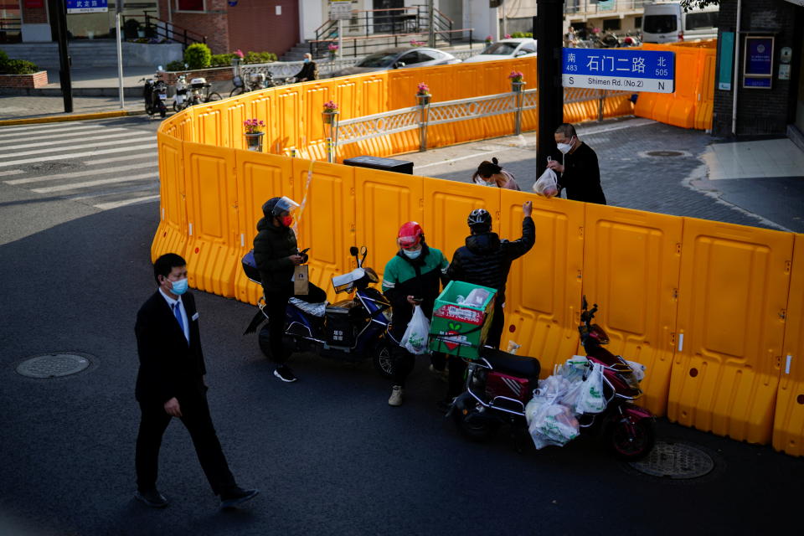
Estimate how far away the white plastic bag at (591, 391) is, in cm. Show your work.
Edges: (592, 362), (591, 414)
Physical size ≈ 39.6 cm
Size in pixels = sqrt((592 - 591)^2 + (414 - 362)^2) = 52 px
Focal length ≈ 980 px
Depth = focal length * physical size / size in pixels = 980 * 39.6 / 52 = 746.3 cm
